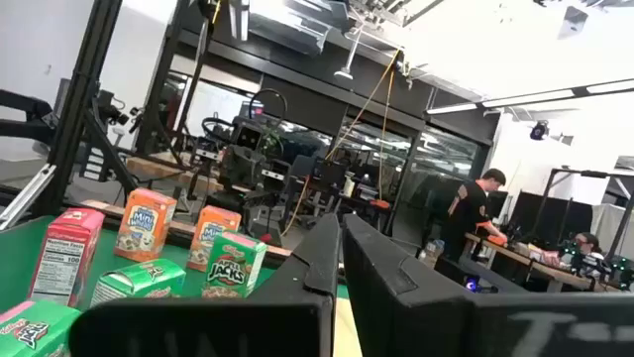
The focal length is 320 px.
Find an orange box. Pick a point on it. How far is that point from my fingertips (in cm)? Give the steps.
Where the fingertips would meet: at (346, 231), depth ≈ 10.9 cm
Orange box: at (151, 207), depth ≈ 58.1 cm
Ahead = object depth - fingertip depth = 58.1 - 10.9 = 47.2 cm
Right of the fingertips ≈ -30.7 cm
Down from the fingertips ≈ 3.8 cm
Straight-line distance = sqrt(ahead^2 + right^2 + down^2) = sqrt(47.2^2 + (-30.7)^2 + 3.8^2) = 56.4 cm
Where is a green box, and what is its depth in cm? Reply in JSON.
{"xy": [36, 322], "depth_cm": 25.6}
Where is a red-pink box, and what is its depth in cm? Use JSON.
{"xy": [66, 252], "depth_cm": 35.8}
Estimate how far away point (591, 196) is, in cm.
385.7
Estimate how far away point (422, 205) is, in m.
4.870
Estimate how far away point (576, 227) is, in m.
3.429
